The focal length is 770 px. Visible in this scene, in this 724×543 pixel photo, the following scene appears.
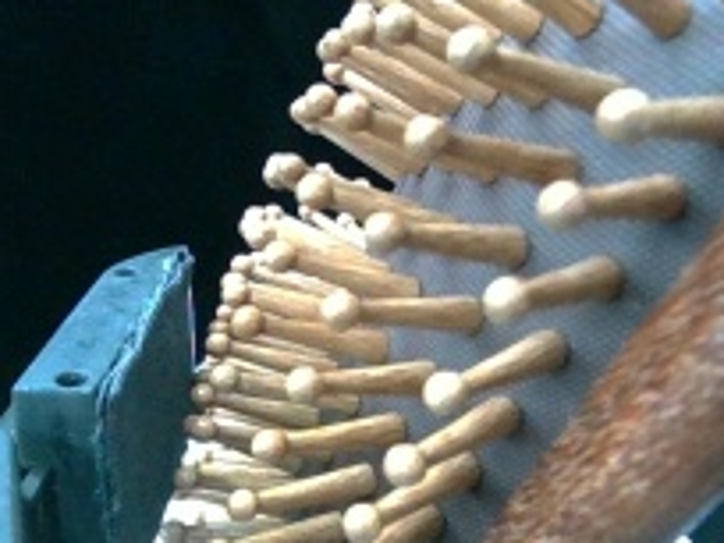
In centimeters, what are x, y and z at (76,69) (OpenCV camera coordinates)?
(-47.5, -33.6, 125.3)

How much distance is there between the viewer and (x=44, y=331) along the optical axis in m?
1.27

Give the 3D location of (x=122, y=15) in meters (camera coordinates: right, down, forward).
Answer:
(-0.413, -0.440, 1.300)

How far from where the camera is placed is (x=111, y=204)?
1.32 m

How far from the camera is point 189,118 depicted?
139.8 cm

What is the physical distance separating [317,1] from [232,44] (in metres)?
0.20

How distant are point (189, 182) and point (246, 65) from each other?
253 millimetres

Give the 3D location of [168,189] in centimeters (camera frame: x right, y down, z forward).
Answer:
(-35.2, -14.9, 138.7)

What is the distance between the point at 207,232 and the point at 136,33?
0.38 m

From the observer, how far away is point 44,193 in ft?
4.07

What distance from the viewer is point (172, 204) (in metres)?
1.39

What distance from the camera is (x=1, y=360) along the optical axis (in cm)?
122.7

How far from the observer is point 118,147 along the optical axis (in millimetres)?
1318

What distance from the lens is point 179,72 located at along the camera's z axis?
1.38m

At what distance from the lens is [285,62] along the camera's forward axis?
149.7 centimetres
